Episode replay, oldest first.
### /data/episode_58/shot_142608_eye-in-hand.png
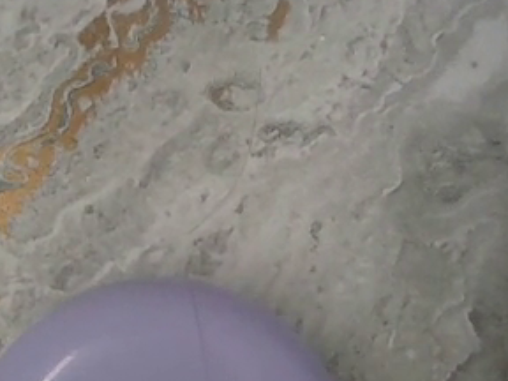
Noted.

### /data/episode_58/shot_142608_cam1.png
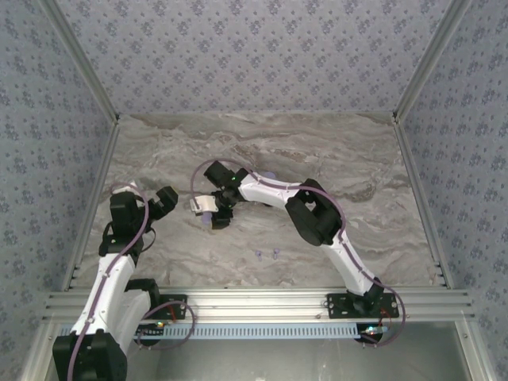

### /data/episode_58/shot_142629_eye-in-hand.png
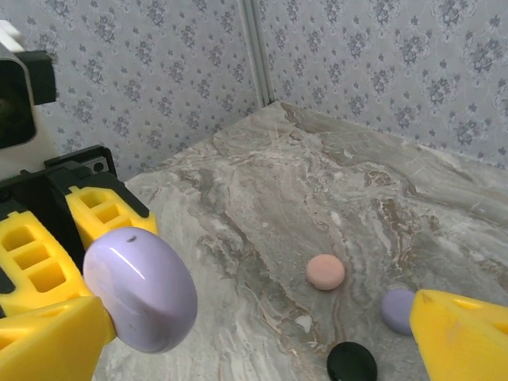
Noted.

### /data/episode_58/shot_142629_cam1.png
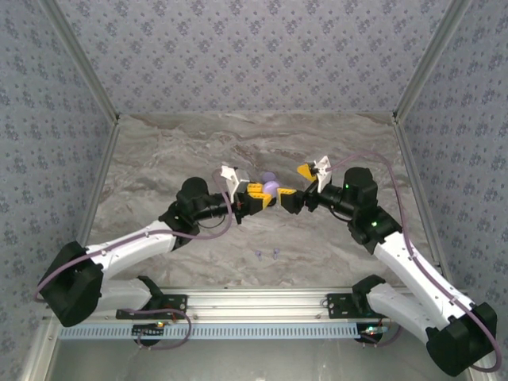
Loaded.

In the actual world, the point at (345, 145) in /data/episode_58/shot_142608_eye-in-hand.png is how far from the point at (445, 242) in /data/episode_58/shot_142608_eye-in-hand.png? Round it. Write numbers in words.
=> two centimetres
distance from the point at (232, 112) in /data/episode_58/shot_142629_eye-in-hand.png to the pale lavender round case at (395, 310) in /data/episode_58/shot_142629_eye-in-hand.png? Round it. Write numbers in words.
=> seventy centimetres
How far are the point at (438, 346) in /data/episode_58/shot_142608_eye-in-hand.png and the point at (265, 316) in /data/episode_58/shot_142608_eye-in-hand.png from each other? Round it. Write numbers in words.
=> three centimetres
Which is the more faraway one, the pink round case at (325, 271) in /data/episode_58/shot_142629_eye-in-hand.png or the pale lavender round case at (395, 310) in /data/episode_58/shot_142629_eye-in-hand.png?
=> the pink round case
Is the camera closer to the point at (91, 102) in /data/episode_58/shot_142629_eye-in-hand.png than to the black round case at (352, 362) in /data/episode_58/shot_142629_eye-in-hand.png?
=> no
